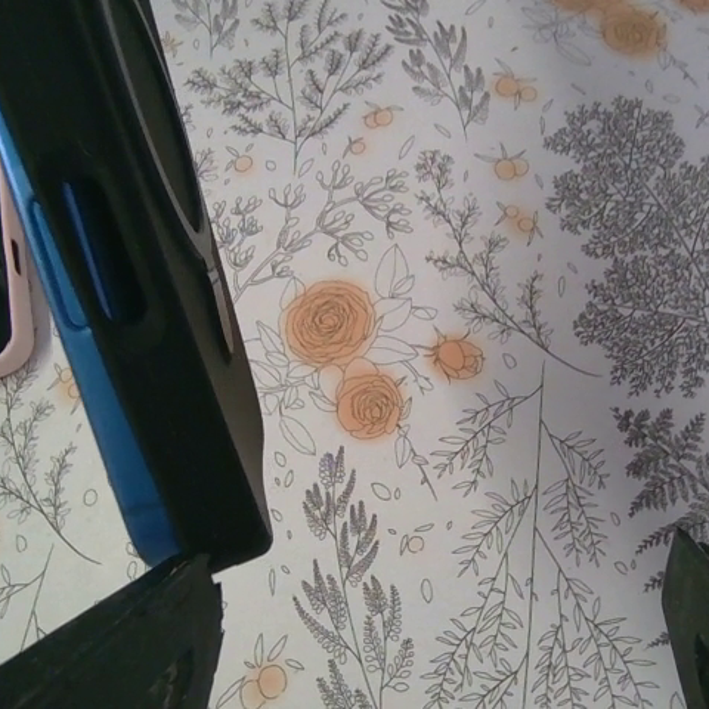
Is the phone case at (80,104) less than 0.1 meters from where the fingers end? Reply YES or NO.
YES
